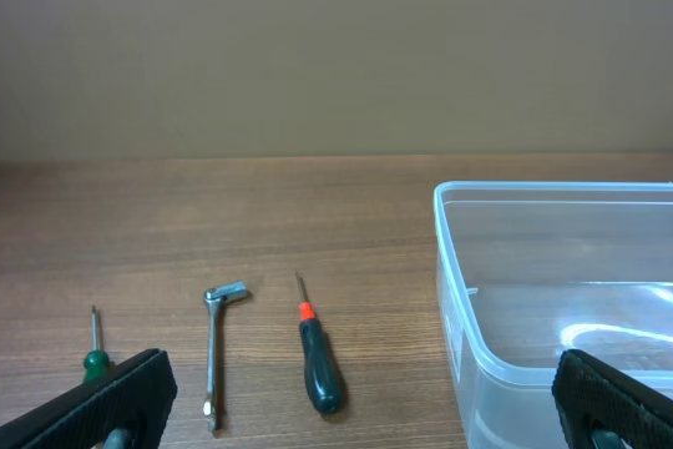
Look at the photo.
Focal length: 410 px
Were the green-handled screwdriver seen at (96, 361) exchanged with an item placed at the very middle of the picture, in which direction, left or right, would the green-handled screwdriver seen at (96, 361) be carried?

Right

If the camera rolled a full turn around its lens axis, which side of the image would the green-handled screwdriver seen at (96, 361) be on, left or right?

Left

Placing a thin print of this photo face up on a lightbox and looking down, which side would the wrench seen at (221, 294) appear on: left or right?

Left

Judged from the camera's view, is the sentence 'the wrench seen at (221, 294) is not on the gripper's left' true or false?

False

